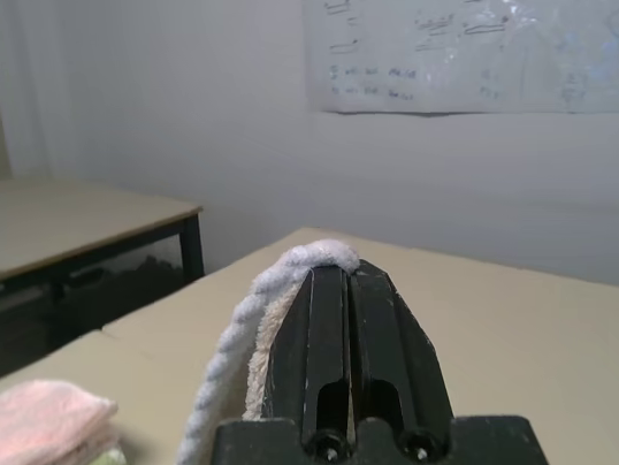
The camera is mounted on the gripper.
> Find how much deeper the point at column 15, row 189 is than the point at column 185, row 213 in this image.
A. 0.25 meters
B. 0.18 meters
C. 0.36 meters
C
> Order the point at column 199, row 85 and the point at column 467, row 140 by distance to the camera: which is closest?
A. the point at column 467, row 140
B. the point at column 199, row 85
A
> Compare the point at column 136, row 279 with the point at column 458, row 317: which one is closer to the camera?
A. the point at column 458, row 317
B. the point at column 136, row 279
A
> From where this photo was taken, how far away is the point at column 66, row 260?
A. 1.07 meters
B. 1.85 meters
A
> Between the point at column 136, row 279 and the point at column 15, row 189, what's the distance?
A. 1.30 meters
B. 0.79 meters
B
